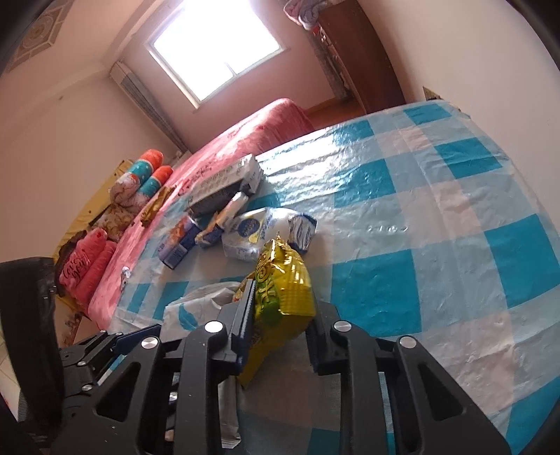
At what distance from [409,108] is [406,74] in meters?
1.020

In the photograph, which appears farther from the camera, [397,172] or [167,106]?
[167,106]

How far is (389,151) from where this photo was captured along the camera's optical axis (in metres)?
0.194

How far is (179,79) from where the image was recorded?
2.153 m

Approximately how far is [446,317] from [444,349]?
18 millimetres

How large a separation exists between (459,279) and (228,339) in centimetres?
12.5

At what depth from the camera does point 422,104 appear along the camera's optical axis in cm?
21.8

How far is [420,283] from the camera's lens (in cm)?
10.5

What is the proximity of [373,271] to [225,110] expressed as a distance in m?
2.910

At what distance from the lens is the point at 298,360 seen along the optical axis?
0.115 metres

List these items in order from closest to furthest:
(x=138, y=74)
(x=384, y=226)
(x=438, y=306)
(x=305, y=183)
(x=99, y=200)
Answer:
(x=438, y=306)
(x=384, y=226)
(x=305, y=183)
(x=99, y=200)
(x=138, y=74)

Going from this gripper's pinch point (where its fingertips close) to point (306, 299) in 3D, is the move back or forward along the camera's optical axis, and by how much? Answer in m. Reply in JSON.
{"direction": "back", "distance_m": 0.040}

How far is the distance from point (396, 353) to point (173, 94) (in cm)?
331.1

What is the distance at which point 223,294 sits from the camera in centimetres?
16.0

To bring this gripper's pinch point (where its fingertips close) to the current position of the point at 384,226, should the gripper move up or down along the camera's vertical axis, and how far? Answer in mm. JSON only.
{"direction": "up", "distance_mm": 40}

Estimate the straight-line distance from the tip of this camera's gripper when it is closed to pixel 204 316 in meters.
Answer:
0.069

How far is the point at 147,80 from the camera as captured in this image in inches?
80.17

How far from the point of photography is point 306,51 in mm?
1726

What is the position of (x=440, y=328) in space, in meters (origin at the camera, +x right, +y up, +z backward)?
(0.083, -0.051, -0.083)

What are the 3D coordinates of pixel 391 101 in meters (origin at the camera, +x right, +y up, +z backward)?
(0.743, 0.890, -1.135)

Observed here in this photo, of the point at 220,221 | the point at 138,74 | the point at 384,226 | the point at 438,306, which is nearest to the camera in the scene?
the point at 438,306

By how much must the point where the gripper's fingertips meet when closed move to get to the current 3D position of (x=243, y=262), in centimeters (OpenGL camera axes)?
(-3.8, 0.8, -7.3)

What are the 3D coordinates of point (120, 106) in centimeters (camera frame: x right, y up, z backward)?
(-237.2, 183.8, -209.1)

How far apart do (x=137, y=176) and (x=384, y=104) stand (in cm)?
221.9

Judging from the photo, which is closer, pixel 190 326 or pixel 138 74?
pixel 190 326

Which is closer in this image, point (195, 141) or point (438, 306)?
point (438, 306)

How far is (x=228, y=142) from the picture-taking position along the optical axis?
116.3cm
